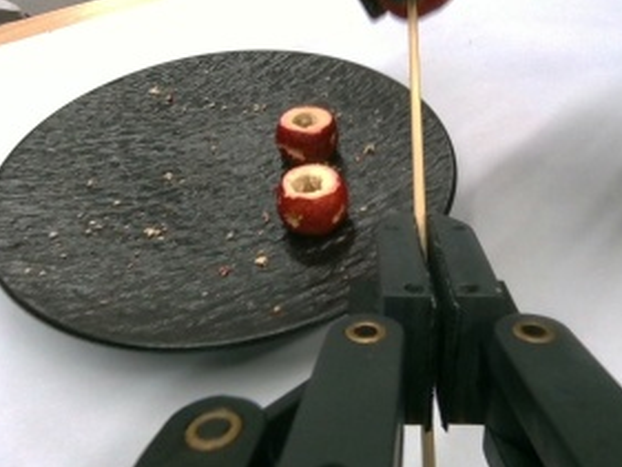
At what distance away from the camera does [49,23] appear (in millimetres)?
436

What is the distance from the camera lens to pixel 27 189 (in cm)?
22.8

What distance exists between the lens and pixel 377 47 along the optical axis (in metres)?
0.350

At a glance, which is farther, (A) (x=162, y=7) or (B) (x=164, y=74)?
(A) (x=162, y=7)

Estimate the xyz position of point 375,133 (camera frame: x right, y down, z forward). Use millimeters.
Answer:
(35, -53, 253)

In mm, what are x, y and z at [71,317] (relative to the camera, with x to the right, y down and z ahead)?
(-81, 29, 176)

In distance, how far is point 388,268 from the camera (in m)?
0.085

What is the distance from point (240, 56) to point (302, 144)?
0.333ft

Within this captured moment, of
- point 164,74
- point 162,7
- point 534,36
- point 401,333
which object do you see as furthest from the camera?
point 162,7

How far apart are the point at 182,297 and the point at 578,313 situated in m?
0.156

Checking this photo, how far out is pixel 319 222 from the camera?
0.202 metres

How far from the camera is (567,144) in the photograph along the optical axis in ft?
0.847

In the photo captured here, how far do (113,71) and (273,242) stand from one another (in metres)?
0.208

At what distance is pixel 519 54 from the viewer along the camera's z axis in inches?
13.11

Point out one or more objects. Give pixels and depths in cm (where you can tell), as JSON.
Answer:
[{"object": "wooden skewer", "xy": [415, 105]}, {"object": "black plate", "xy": [69, 251], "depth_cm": 20.6}]

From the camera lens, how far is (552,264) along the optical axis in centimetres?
20.2

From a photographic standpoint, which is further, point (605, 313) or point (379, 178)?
point (379, 178)

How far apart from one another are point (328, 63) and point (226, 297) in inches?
6.73
